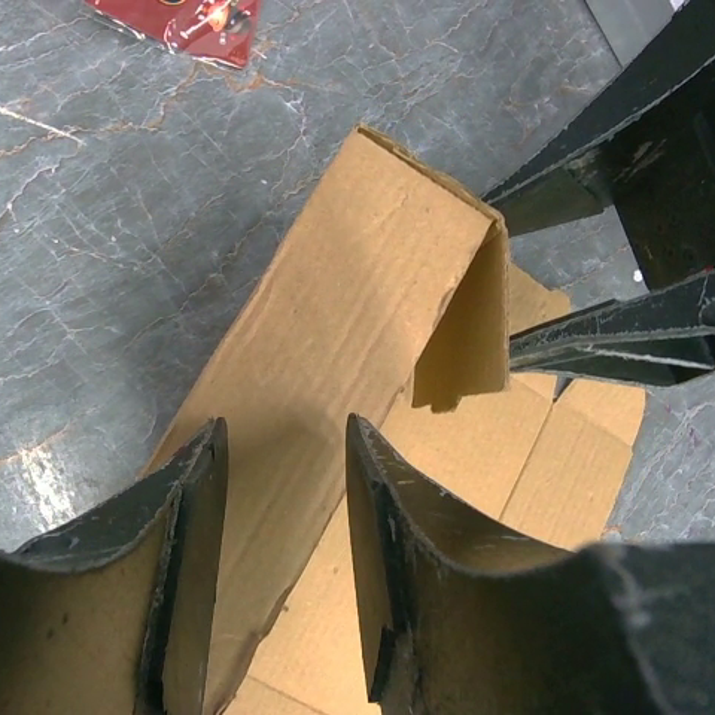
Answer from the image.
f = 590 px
remaining gripper advance to the red packet?
A: 5.7 centimetres B: 10.4 centimetres C: 19.0 centimetres
Answer: C
In this wrist-cam shot, is the cardboard at (325, 343) on the left or the right side of the fingers?
A: left B: right
Answer: B
how much to nudge the hand left or right for the red packet
A: left 3.1 centimetres B: right 3.1 centimetres
Answer: A
Along the tool's pointing axis, how far past the tip is the cardboard at (325, 343)?
A: 2.6 centimetres B: 1.2 centimetres
Answer: A
